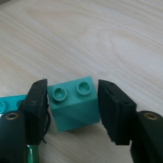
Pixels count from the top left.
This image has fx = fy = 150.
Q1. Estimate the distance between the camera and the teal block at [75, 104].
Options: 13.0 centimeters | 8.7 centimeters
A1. 8.7 centimeters

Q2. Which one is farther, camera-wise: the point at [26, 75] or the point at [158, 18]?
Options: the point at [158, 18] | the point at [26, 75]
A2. the point at [158, 18]

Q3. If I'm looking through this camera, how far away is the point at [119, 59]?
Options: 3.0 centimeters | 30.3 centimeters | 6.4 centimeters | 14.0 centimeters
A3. 14.0 centimeters

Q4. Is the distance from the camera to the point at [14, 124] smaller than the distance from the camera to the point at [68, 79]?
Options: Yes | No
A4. Yes

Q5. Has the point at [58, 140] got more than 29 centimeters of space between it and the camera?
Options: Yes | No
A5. No

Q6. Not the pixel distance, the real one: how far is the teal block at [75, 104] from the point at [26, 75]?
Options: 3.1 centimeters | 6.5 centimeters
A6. 6.5 centimeters

